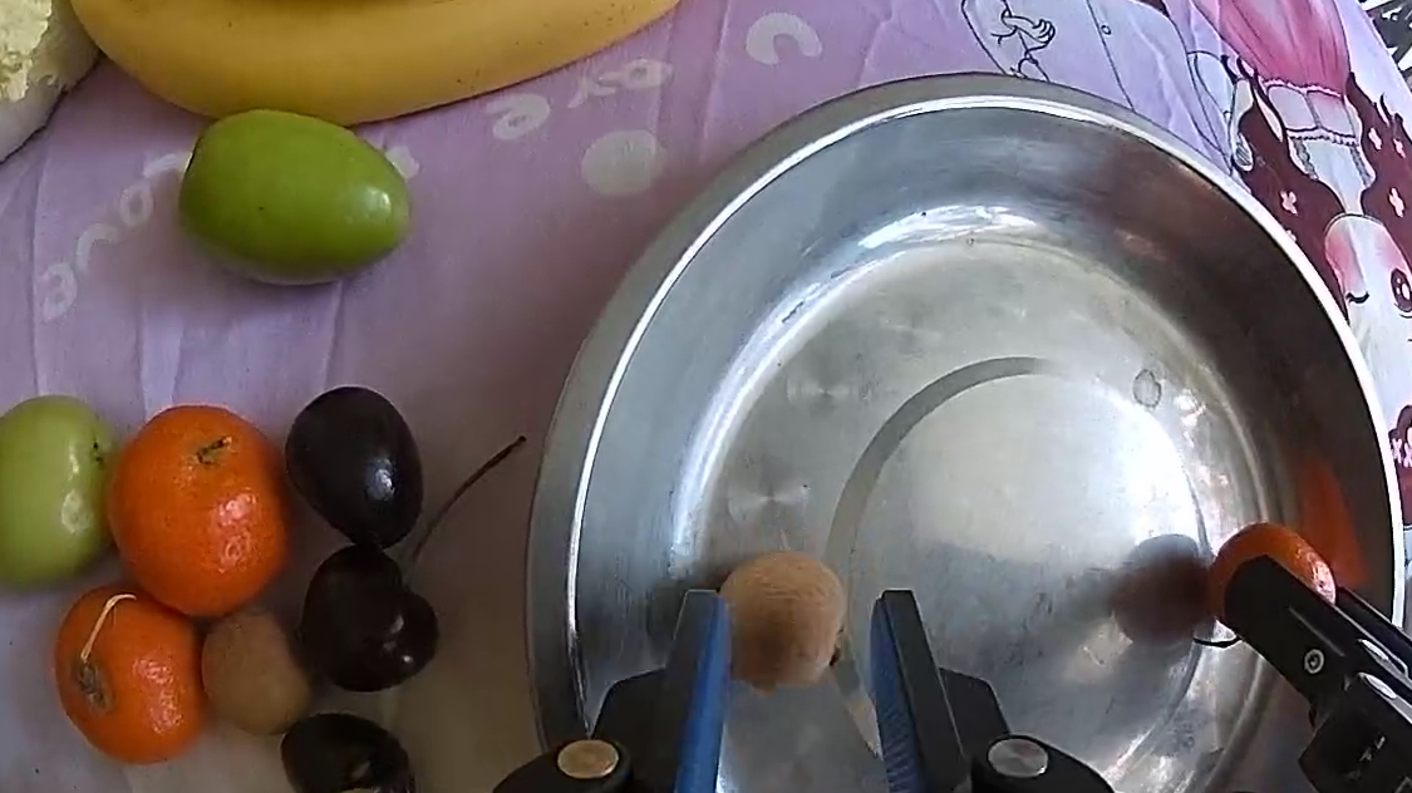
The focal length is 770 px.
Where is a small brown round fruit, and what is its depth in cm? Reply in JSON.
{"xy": [785, 600], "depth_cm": 14.3}
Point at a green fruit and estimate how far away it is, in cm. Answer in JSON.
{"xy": [290, 198], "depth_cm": 12.5}
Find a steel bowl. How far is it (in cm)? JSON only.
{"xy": [967, 340], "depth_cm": 18.7}
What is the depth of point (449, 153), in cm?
16.2
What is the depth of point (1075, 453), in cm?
19.0
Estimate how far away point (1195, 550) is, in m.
0.194
